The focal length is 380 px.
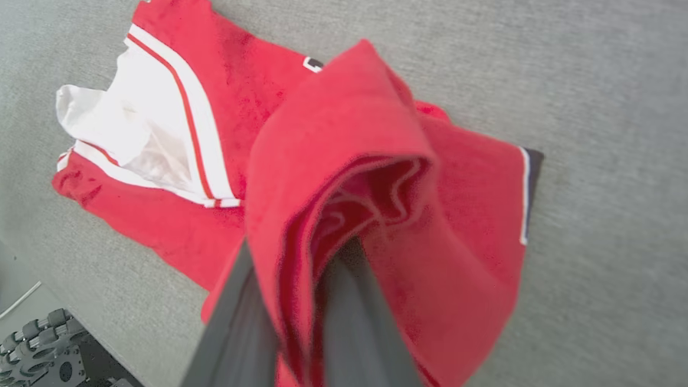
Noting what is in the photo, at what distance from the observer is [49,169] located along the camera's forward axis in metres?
0.280

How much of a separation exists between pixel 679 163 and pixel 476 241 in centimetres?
8.8

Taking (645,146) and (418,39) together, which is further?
(418,39)

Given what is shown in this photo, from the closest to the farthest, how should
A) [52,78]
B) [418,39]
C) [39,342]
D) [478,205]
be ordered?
[478,205], [418,39], [52,78], [39,342]

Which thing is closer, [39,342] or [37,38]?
[37,38]

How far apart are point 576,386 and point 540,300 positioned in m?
0.034

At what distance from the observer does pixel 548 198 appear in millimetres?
173

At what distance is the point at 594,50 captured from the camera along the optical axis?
0.179m

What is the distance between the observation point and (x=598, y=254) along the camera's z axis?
6.53 inches

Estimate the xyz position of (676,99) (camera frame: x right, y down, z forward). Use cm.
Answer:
(14.1, -4.0, 16.8)

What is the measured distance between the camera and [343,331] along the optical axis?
0.066 meters

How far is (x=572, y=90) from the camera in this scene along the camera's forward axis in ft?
0.586

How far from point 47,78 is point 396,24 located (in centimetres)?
31.5

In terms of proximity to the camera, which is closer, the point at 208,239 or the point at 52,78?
the point at 208,239

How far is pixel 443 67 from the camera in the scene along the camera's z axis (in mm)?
196

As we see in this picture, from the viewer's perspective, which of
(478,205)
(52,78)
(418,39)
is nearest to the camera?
(478,205)

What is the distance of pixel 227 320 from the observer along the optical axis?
63mm

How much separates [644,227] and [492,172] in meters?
0.062

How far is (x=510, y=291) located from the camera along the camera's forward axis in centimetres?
16.5

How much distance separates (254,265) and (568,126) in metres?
0.163

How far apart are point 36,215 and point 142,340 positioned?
15.3 centimetres

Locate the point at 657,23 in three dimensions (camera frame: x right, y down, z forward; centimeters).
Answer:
(14.2, -7.7, 17.5)

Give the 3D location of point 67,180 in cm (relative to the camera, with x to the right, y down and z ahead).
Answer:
(-20.6, -0.9, 25.4)
